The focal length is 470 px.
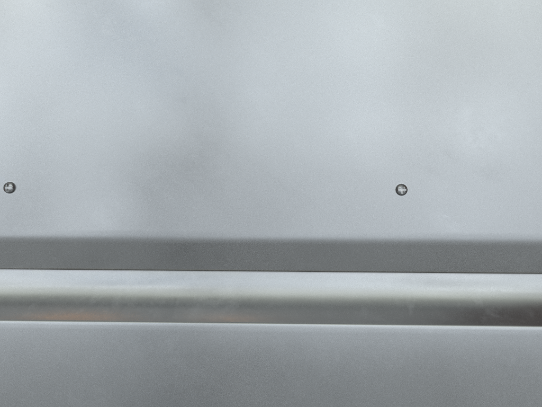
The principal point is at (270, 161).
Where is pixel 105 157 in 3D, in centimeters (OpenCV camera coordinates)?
(-12, 0, 34)

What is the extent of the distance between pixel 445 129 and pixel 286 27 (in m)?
0.14

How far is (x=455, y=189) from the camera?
0.34 m

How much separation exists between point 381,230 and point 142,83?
0.67 ft

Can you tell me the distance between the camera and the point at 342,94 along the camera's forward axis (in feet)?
1.13

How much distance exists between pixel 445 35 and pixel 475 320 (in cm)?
20

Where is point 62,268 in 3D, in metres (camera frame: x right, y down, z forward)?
(-0.15, 0.08, 0.34)

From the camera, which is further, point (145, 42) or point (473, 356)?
point (145, 42)

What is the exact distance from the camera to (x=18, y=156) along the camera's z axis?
0.34 metres

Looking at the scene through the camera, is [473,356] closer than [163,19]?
Yes

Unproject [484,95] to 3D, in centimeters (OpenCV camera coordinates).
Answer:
(16, -5, 34)

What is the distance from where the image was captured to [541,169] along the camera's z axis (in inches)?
13.2

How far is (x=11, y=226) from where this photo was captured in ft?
1.11

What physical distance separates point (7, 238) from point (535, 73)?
0.40 metres

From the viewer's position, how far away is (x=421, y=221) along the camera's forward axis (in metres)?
0.33

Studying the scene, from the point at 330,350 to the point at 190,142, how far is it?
0.57ft

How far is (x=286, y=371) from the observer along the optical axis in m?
0.32

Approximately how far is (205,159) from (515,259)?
0.77ft

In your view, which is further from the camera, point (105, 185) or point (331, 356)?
point (105, 185)

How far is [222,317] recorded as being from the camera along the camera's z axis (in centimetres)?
32

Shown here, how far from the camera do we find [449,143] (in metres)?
0.34
